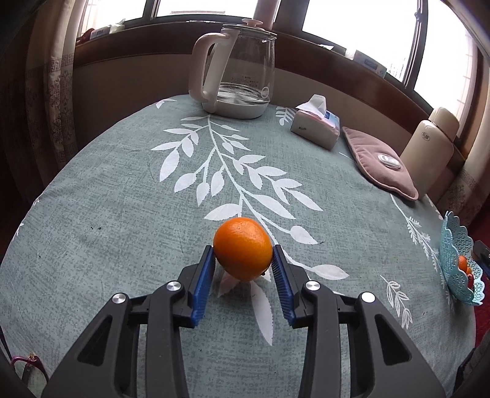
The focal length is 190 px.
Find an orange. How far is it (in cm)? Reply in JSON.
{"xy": [242, 246], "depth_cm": 10.4}
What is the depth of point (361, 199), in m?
0.230
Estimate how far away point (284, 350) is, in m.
0.093
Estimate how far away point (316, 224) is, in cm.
18.1
